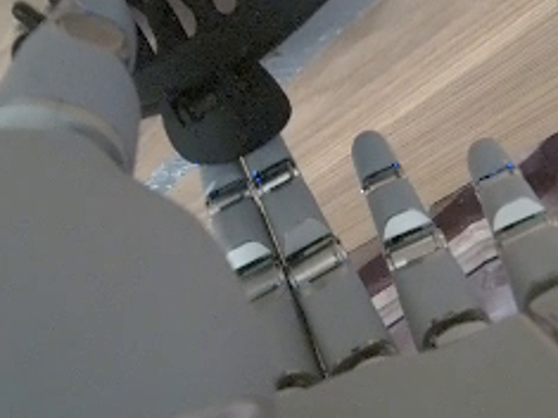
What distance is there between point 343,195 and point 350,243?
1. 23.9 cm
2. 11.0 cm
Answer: 2
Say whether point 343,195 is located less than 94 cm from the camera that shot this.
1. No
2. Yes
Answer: 2
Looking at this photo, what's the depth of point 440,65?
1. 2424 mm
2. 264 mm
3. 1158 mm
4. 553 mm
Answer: 2
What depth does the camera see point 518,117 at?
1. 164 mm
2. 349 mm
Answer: 2
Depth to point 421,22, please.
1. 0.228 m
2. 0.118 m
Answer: 1
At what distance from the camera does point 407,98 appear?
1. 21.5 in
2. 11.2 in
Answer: 2
